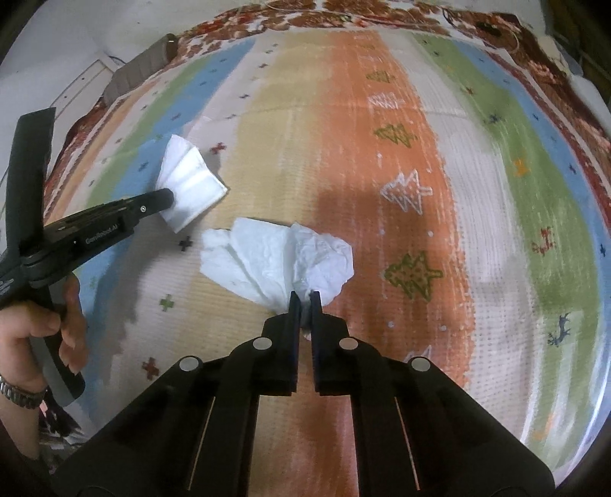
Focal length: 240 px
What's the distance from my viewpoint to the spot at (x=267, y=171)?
204 mm
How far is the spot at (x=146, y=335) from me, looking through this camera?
155 mm
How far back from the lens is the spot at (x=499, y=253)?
134 mm
